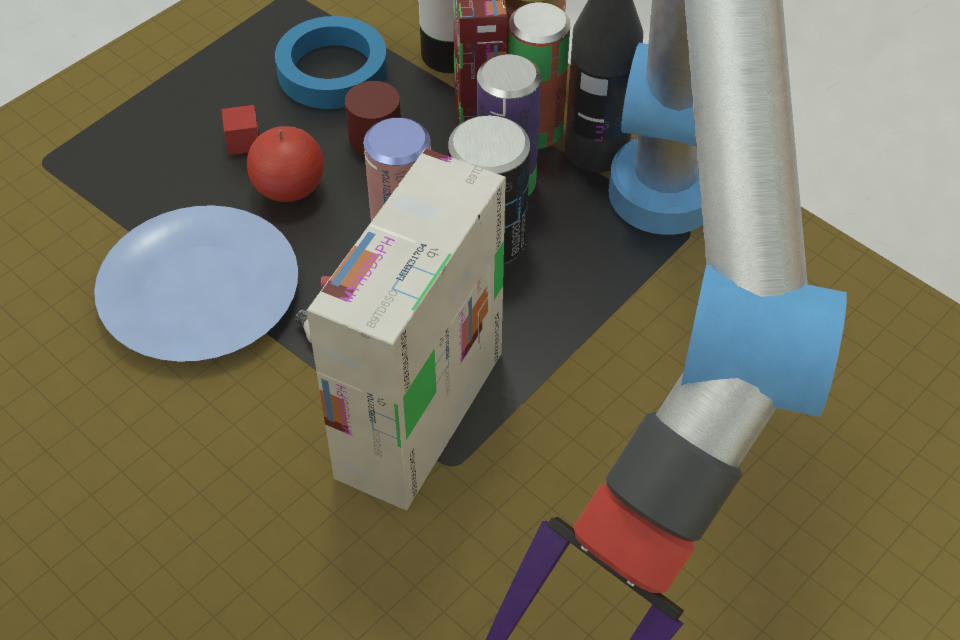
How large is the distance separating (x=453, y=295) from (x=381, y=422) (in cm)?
10.1

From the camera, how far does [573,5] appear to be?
9.296 feet

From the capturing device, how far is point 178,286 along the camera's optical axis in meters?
1.141

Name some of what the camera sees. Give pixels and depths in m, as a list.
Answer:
- can (548,53): 1.152 m
- block (240,128): 1.221 m

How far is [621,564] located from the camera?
2.554 feet

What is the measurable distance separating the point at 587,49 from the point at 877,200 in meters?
1.512

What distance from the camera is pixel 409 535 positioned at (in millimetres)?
1000

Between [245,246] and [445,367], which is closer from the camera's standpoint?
[445,367]

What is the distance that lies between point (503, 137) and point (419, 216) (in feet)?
0.643

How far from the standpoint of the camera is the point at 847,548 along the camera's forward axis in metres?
0.994

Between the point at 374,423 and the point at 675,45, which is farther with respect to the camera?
the point at 675,45

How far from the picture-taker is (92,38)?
2.767 metres

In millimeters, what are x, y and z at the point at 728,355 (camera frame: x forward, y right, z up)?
(754, 139, -20)

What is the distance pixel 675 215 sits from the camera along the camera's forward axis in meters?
1.158

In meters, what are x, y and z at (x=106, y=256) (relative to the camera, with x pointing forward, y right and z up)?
(1.146, -0.318, 0.054)

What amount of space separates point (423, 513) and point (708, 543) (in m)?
0.213

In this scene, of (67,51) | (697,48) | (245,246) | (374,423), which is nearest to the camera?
(697,48)

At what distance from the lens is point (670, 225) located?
3.832 feet
